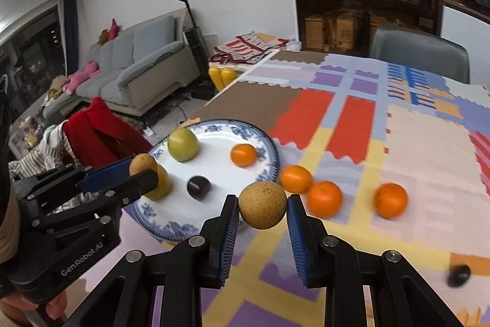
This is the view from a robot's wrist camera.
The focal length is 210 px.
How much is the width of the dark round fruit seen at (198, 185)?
2.7cm.
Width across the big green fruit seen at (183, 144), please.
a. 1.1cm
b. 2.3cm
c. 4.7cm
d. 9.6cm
c
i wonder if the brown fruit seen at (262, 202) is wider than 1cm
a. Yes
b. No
a
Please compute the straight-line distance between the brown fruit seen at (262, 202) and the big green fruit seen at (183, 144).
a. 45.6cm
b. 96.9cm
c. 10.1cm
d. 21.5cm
d
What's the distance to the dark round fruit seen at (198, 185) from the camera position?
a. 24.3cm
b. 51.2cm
a
